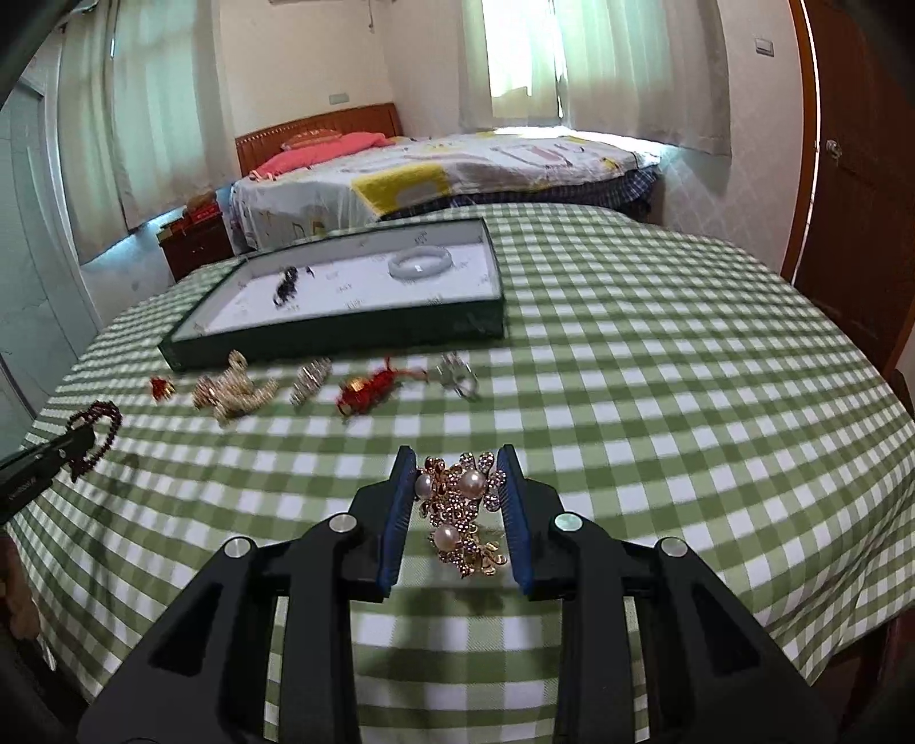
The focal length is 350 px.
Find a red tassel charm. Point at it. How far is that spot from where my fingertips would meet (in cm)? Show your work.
Where the fingertips would meet: at (459, 466), depth: about 12.9 cm
Red tassel charm: at (360, 394), depth: about 21.1 cm
Ahead = object depth - fingertip depth = 21.1 - 12.9 = 8.2 cm
Right of the fingertips: about -6.0 cm
Down from the fingertips: about -2.1 cm
Total distance = sqrt(ahead^2 + right^2 + down^2) = sqrt(8.2^2 + (-6.0)^2 + (-2.1)^2) = 10.4 cm
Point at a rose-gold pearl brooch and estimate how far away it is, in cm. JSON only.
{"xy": [449, 494], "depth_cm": 12.3}
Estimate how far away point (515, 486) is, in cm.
9.0
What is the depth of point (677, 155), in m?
1.168
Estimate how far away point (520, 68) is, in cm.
137.7
